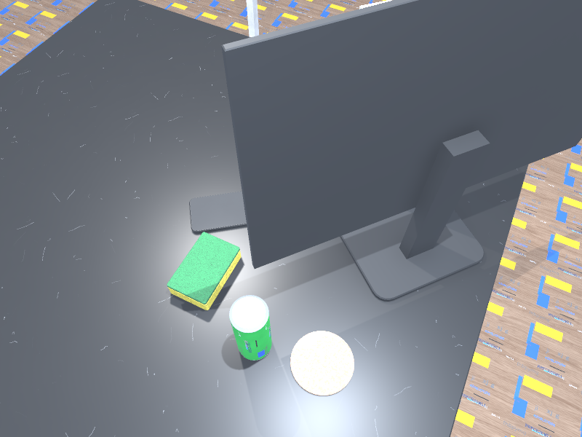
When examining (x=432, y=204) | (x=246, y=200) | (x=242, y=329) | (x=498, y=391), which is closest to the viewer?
(x=246, y=200)

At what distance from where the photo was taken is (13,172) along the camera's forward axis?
0.906 m

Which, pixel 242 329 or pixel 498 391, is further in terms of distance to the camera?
pixel 498 391

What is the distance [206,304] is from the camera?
0.731 m

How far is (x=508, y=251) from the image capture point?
1.784m

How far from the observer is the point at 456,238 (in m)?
0.816

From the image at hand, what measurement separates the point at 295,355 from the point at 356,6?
8.125 feet

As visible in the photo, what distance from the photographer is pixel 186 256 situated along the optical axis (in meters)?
0.769

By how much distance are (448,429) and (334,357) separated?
18.8cm

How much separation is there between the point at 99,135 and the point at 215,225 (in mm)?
351

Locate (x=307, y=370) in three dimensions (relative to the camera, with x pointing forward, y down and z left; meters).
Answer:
(0.695, 0.231, -0.025)

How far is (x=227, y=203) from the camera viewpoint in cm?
85.7

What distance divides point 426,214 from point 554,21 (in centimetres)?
29.1

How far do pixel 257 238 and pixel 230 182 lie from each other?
33.7 cm

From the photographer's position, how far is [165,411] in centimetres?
66.6

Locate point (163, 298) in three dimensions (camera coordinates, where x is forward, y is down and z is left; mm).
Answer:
(761, 134, 213)

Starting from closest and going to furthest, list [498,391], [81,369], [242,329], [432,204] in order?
[242,329] < [432,204] < [81,369] < [498,391]

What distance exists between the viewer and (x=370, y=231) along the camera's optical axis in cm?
82.3

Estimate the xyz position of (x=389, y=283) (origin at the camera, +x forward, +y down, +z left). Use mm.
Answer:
(767, 109, -166)

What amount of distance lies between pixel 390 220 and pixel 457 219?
0.125 metres

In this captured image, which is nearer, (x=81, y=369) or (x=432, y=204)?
(x=432, y=204)

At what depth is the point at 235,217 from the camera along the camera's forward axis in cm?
84.1

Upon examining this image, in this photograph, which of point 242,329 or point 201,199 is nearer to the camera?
point 242,329
